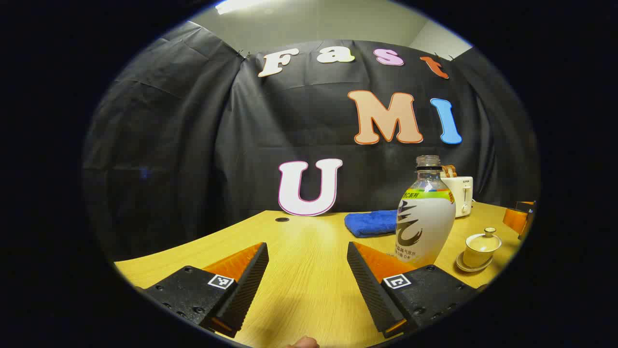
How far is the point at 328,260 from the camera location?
0.296 metres

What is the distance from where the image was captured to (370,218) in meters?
0.485

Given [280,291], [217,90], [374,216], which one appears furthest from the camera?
[217,90]

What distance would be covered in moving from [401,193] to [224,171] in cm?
109.0

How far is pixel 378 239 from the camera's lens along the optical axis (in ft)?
1.262

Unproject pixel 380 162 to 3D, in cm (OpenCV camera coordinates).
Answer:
(38.0, -8.2, 75.9)

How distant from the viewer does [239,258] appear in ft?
0.332

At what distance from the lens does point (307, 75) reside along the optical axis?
0.827m

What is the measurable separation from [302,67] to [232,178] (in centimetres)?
99.4

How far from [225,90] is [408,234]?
135.0 centimetres

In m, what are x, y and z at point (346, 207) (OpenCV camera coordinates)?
(0.210, 0.199, 0.833)

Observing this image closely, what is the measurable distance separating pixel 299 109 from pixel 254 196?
67.8cm

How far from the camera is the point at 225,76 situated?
85.4cm

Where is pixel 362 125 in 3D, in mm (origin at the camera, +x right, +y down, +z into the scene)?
(282, -305, 742)

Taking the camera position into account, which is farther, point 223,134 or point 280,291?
point 223,134

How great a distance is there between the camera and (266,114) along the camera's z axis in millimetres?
934

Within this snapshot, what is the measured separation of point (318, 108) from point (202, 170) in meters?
0.826

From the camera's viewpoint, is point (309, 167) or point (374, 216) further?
point (309, 167)

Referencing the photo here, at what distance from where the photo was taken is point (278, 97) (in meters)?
0.901

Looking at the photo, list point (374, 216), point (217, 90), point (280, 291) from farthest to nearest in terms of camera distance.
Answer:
point (217, 90), point (374, 216), point (280, 291)

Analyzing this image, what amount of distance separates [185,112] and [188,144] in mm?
223

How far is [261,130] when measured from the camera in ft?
3.077
